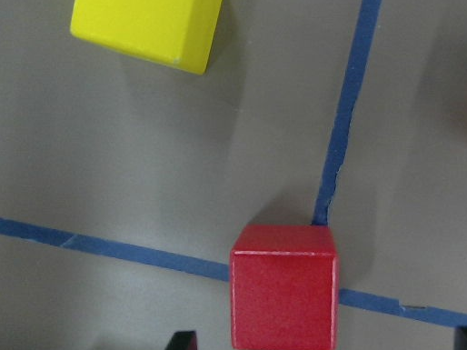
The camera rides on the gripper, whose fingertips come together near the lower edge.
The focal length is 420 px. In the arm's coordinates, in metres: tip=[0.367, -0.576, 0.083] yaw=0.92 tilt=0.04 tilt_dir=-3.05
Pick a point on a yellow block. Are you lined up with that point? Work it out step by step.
Yellow block: at (155, 15)
Going straight down, the gripper lands at: (319, 306)
Gap right in the image ≈ -0.065 m
Gap up in the image ≈ 0.129 m
Image right, in the arm's axes = (cos(yaw), sin(yaw)) = (cos(0.92), sin(0.92)) = (0.606, 0.796)
Image up, in the arm's axes = (-sin(yaw), cos(yaw)) = (-0.796, 0.606)
Move = gap right · image right + gap up · image up = -0.065 · (0.606, 0.796) + 0.129 · (-0.796, 0.606) = (-0.142, 0.026) m
Target = tip + move = (0.367, -0.576) + (-0.142, 0.026) = (0.225, -0.550) m
Distance to move = √((-0.142)² + 0.026²) = 0.144 m
Lined up (within 0.02 m)? 0.144 ≥ 0.02, so no
